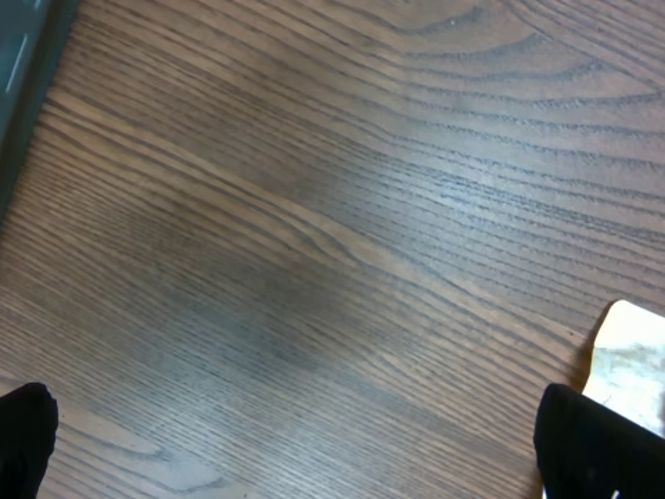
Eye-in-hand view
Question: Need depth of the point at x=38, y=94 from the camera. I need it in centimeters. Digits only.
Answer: 21.4

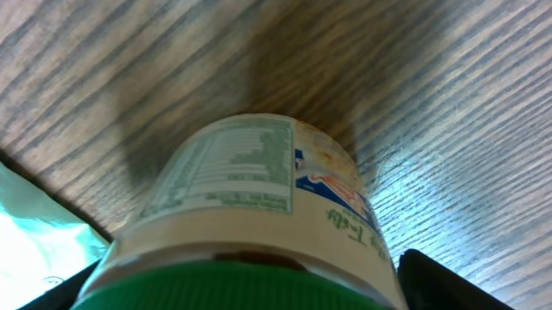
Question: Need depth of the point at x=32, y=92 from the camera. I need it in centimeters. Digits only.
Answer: 10.0

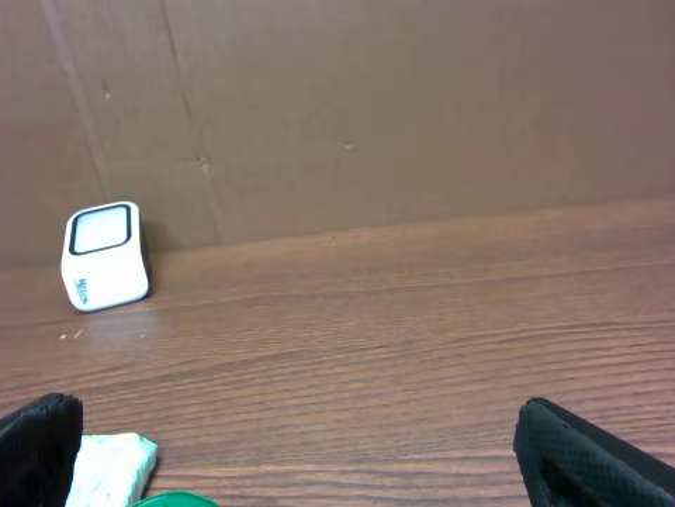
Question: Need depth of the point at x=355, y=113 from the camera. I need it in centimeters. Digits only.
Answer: 56.7

